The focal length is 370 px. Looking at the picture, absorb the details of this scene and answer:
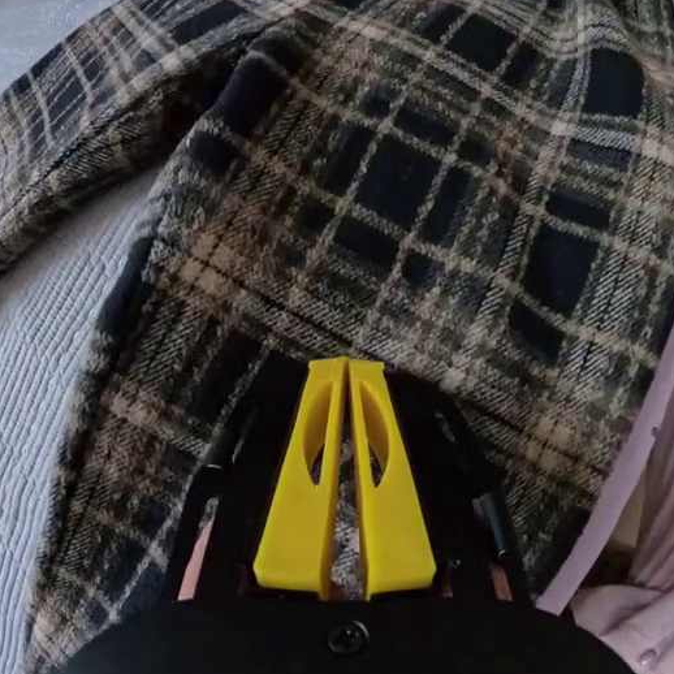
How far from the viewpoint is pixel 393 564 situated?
61mm

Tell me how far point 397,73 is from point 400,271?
125 mm

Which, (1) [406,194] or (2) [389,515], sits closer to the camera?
(2) [389,515]

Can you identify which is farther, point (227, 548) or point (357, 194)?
point (357, 194)

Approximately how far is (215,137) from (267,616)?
0.642 ft

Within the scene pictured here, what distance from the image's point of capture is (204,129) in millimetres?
165

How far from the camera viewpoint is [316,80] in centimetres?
18.0

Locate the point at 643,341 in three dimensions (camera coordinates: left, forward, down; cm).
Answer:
(-16.2, 15.2, 0.1)

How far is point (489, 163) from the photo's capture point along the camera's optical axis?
181 millimetres

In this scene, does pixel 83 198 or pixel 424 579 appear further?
pixel 83 198

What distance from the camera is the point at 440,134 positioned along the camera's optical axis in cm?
18.3

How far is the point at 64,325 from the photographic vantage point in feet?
0.659

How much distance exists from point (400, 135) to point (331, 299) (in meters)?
0.100

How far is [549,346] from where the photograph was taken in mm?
165

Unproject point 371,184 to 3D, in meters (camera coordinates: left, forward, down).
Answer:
(-0.017, 0.182, -0.080)

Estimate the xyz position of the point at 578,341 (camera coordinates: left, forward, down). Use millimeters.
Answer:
(-124, 164, 2)

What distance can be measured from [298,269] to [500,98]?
0.167 meters

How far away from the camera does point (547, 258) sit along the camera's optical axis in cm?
17.3

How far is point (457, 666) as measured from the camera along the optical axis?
0.038 metres

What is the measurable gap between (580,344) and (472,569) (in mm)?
150

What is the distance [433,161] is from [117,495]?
247 millimetres
